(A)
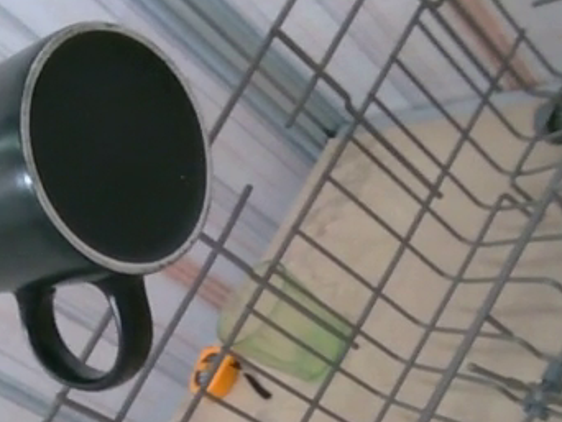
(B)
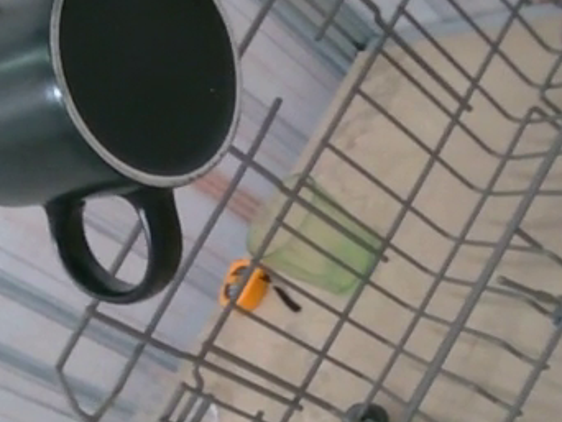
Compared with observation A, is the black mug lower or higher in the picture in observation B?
Higher
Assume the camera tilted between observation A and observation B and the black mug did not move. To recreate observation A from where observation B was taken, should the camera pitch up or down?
Up
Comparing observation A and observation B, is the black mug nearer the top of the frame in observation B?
Yes
